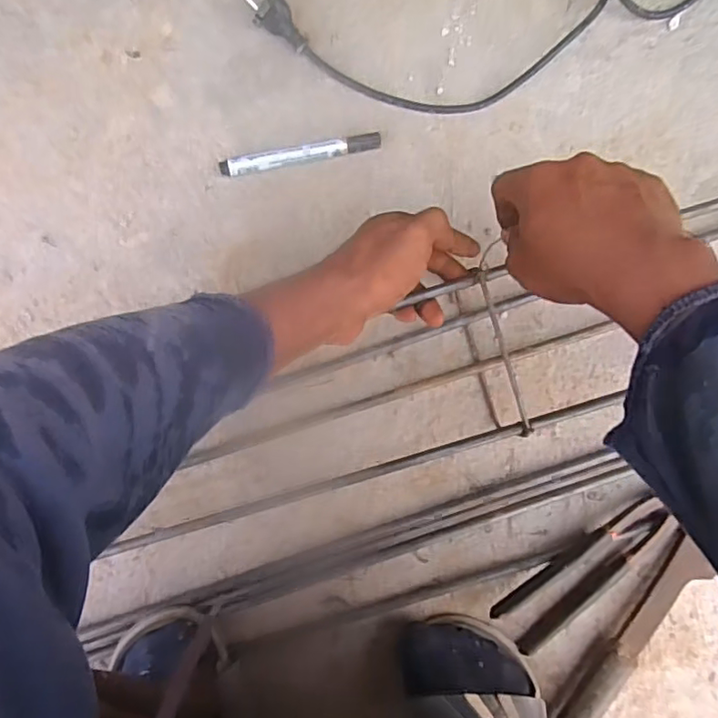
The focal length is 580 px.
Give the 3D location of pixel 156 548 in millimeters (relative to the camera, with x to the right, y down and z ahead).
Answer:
(-187, 174, 520)

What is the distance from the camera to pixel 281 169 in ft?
1.71

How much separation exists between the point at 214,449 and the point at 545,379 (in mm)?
310

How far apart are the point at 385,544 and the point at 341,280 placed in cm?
28.3

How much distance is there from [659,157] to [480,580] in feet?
1.39

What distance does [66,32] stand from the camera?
1.664ft

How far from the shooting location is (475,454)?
0.55m

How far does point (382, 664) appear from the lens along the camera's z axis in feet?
1.76

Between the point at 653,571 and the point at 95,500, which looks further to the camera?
the point at 653,571

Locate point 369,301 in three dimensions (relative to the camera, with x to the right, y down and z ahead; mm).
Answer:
(6, -38, 382)

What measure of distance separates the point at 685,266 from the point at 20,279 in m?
0.51

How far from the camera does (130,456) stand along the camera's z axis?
10.32 inches

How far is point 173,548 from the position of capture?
1.713 ft

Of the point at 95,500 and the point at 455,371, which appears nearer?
the point at 95,500

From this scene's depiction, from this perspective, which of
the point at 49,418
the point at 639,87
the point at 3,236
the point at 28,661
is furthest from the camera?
the point at 639,87

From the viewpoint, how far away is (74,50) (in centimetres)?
50.9

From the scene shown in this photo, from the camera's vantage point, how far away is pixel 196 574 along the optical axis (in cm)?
52.6

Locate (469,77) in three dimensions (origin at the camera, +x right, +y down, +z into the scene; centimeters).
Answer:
(9.9, -25.4, 54.0)

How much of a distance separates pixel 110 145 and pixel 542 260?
38.6 cm

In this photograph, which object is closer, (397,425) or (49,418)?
(49,418)

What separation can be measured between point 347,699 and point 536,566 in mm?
212

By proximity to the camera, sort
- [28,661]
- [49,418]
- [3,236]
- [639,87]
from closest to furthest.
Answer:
[28,661] → [49,418] → [3,236] → [639,87]

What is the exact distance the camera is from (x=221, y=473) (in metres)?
0.52
